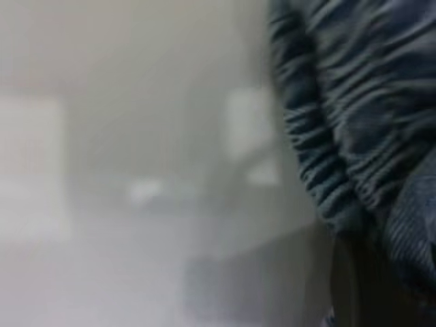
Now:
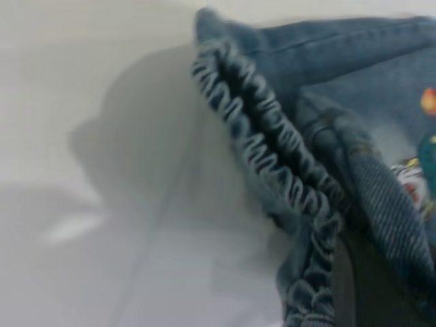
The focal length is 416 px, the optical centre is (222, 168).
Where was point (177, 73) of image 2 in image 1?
out of view
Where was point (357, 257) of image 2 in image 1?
on the gripper
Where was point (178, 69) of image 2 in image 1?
out of view
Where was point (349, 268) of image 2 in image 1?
on the gripper
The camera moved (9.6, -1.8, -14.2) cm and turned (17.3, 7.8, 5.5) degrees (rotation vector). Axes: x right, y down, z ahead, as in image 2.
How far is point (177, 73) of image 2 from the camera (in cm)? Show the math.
Match in image 1: out of view, so can't triangulate
Depth ≈ 33.6 cm
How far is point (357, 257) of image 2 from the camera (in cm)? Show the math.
Match in image 1: it moves with the camera, so can't triangulate
Depth ≈ 10.6 cm
